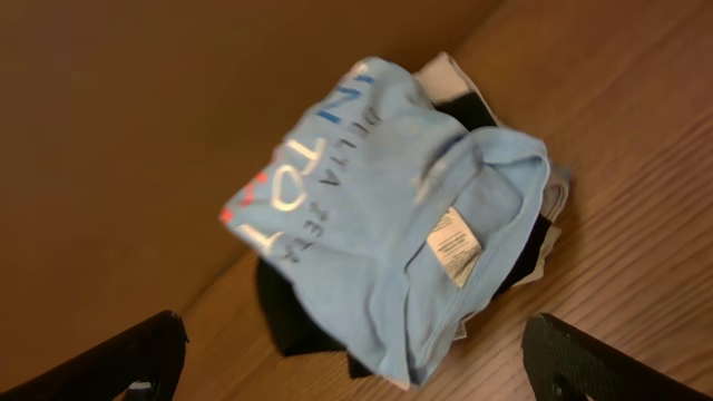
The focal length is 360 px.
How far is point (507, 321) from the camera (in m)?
0.351
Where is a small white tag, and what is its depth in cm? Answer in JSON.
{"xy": [453, 244], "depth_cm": 22.5}
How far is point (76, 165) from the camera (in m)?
0.332
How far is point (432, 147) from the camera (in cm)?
25.9
